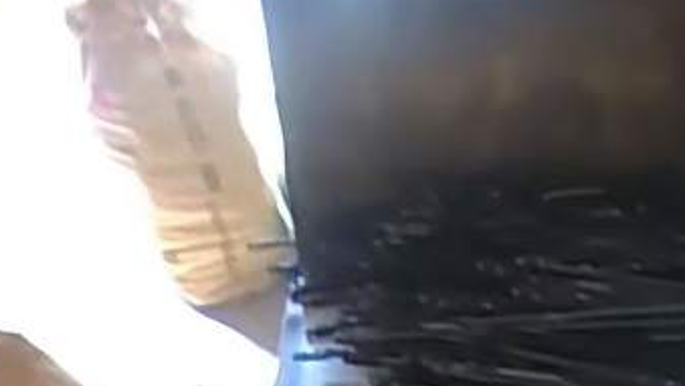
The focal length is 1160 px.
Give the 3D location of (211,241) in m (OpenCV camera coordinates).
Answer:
(-0.229, 0.085, 2.018)

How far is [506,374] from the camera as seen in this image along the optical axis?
48.4 centimetres

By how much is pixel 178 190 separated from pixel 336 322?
4.752 ft

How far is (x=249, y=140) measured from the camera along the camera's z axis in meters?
1.904

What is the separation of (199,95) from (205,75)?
4.4 cm

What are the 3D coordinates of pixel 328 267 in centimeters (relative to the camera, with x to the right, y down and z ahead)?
(-0.7, 3.8, 59.1)

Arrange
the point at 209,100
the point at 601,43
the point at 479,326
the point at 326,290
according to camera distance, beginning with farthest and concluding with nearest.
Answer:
the point at 209,100
the point at 601,43
the point at 326,290
the point at 479,326

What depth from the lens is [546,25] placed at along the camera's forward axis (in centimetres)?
62.4

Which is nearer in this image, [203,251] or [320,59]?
[320,59]

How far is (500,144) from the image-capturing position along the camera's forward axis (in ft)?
2.253

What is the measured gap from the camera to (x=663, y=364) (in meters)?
0.475

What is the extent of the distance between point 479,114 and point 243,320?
53.59 inches

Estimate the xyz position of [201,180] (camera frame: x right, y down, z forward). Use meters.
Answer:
(-0.241, -0.021, 1.966)

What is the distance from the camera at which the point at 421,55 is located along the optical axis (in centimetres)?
65.3

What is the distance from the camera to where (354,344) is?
1.702 ft

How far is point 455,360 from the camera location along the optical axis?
19.41 inches

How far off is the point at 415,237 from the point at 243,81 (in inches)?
51.53

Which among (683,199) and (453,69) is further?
(453,69)

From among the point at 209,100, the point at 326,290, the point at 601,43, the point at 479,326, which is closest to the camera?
the point at 479,326

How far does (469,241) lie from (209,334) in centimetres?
154.3

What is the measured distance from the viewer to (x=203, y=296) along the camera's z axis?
2048 millimetres

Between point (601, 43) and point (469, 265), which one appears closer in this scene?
point (469, 265)

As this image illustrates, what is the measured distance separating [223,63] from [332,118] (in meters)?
1.172
